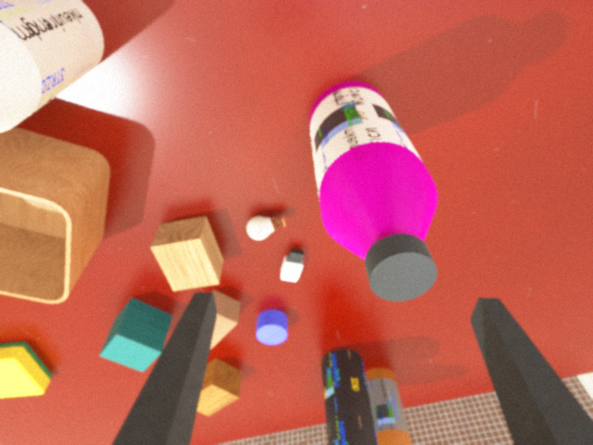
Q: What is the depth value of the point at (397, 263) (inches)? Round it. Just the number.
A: 7
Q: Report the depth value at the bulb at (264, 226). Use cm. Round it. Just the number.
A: 36
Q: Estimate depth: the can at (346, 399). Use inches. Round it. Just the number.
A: 17
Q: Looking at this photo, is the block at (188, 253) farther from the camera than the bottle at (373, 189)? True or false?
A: true
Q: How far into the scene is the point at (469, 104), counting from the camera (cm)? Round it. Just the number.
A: 32
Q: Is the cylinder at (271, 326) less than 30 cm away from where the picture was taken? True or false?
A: false
